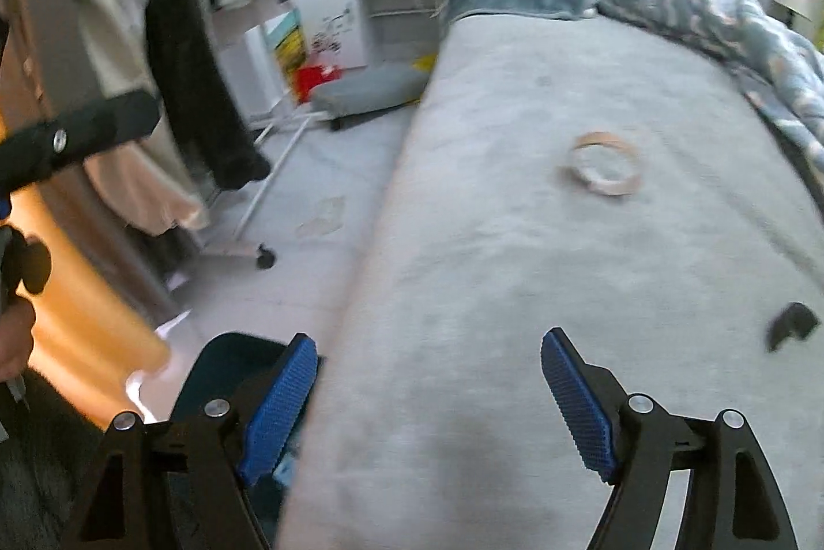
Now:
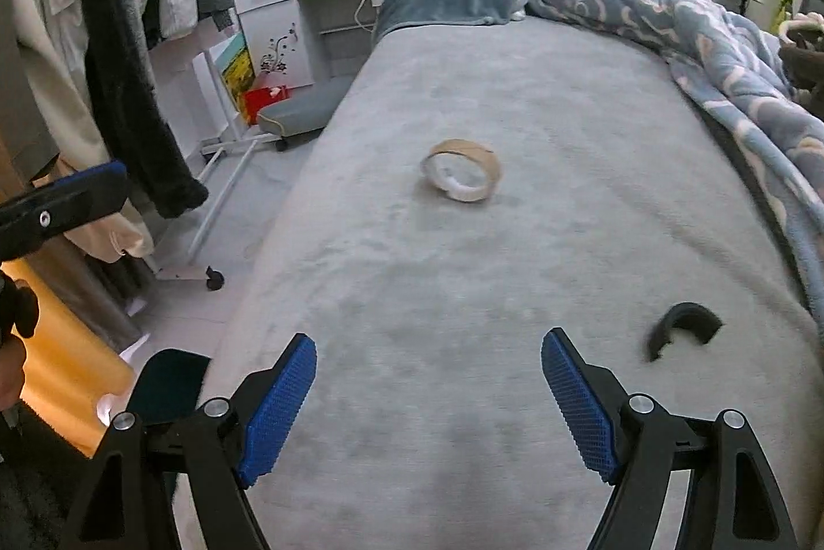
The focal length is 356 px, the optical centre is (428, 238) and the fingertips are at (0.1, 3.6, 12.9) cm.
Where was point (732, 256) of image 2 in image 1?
[816, 266]
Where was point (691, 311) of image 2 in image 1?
[800, 310]
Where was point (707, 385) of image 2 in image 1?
[806, 376]
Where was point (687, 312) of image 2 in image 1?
[797, 311]
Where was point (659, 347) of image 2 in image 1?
[779, 340]
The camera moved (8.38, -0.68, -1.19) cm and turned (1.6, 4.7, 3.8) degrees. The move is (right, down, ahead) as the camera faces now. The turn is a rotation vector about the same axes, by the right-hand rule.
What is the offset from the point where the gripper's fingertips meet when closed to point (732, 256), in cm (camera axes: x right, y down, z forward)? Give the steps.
Match in image 1: (816, 266)
Lens distortion: too large to triangulate
Depth ~ 19.7 cm
Right of the camera ~ 23.2 cm
Down from the camera ~ 1.4 cm
Offset = (right, down, depth) - fingertips = (23.2, 1.4, 19.7) - (0.1, 3.6, 12.9) = (23.1, -2.2, 6.8) cm
Between the fingers? no
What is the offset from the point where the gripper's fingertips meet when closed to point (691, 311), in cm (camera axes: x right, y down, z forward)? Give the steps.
Match in image 1: (800, 310)
Lens distortion: too large to triangulate
Depth ~ 16.1 cm
Right of the camera ~ 15.2 cm
Down from the camera ~ 4.2 cm
Offset = (right, down, depth) - fingertips = (15.2, 4.2, 16.1) - (0.1, 3.6, 12.9) = (15.1, 0.6, 3.2) cm
Between the fingers? no
